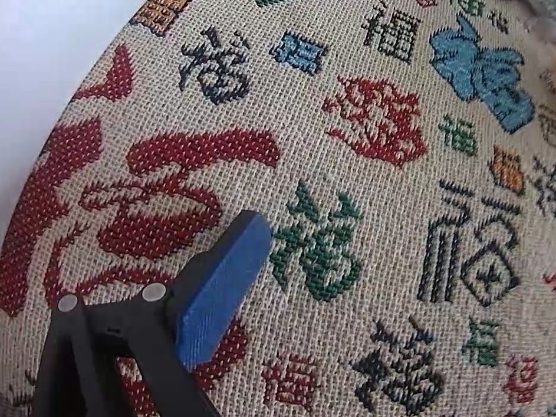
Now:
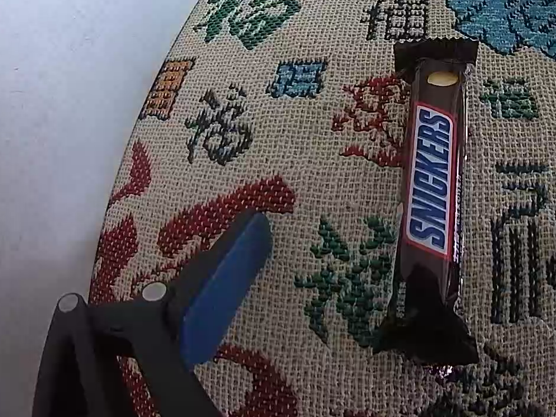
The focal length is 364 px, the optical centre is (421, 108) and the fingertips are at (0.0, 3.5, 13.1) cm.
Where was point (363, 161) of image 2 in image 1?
[343, 145]
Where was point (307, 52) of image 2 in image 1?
[313, 33]
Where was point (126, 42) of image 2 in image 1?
out of view
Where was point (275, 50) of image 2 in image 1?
[284, 18]
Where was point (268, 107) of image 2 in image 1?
[270, 67]
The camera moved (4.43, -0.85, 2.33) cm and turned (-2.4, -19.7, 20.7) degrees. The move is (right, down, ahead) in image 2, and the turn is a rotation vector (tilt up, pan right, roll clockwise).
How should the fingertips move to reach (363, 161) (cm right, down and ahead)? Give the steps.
In image 1: (343, 145)
Lens distortion: small
With the camera's turn undone = (343, 145) rotated by (2.4, 19.7, -20.7) degrees = (482, 132)
Disparity in x = 482 - 363 = 119 px
Pixels from centre = 482 - 421 = 61 px
Depth = (focal length * move right - pixels from centre * move ahead) / disparity = (364 * 4.43 - 61 * 2.33) / 119 = (1612.52 - 142.13) / 119 = 1470.39 / 119 = 12.4 cm
Right of the camera = (x - centre x) * depth / focal length = (363 - 421) * 12.4 / 364 = -2.0 cm
Down from the camera = (y - centre y) * depth / focal length = (161 - 108) * 12.4 / 364 = 1.8 cm
From the fingertips = (right, down, depth) - fingertips = (-2.0, 1.8, 12.4) - (0.0, 3.5, 13.1) = (-2.0, -1.7, -0.7) cm
Would closing now pinch that exact spot? maybe
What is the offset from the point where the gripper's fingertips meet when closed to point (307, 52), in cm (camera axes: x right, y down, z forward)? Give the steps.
In image 1: (313, 33)
Lens distortion: small
With the camera's turn undone = (313, 33) rotated by (2.4, 19.7, -20.7) degrees = (417, 41)
Disparity in x = 417 - 307 = 110 px
Pixels from centre = 417 - 421 = -4 px
Depth = (focal length * move right - pixels from centre * move ahead) / disparity = (364 * 4.43 - (-4) * 2.33) / 110 = (1612.52 - (-9.32)) / 110 = 1621.84 / 110 = 14.7 cm
Right of the camera: about -4.8 cm
Down from the camera: about -2.4 cm
From the fingertips = (right, down, depth) - fingertips = (-4.8, -2.4, 14.7) - (0.0, 3.5, 13.1) = (-4.8, -5.9, 1.6) cm
Would closing now pinch that exact spot? no
